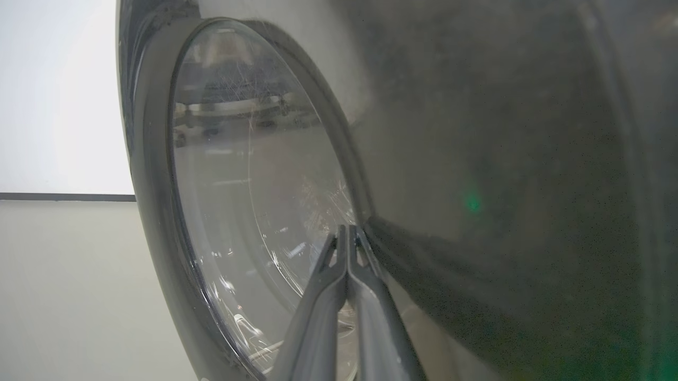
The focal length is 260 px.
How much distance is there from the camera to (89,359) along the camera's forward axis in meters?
0.512

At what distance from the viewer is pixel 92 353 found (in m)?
0.527

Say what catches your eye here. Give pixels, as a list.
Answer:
- washing machine door (476, 158)

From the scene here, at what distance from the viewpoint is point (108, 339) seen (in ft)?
1.849

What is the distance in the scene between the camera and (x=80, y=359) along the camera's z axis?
510mm

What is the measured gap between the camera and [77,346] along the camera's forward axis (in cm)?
53.5
